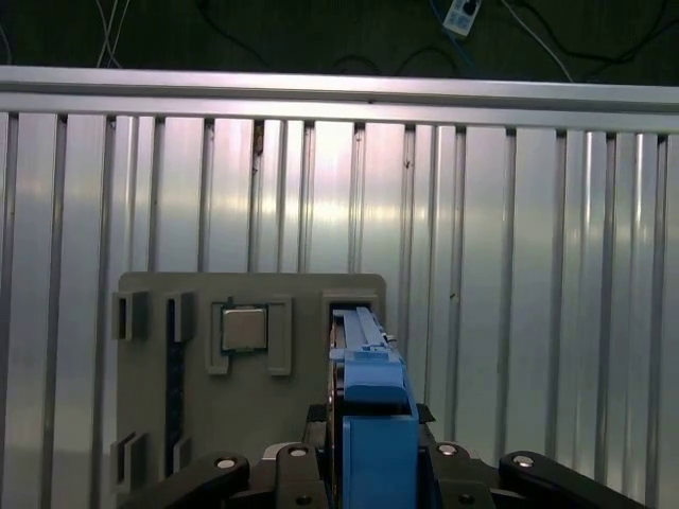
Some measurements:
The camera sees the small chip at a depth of 0.314 meters.
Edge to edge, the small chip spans 0.033 meters.
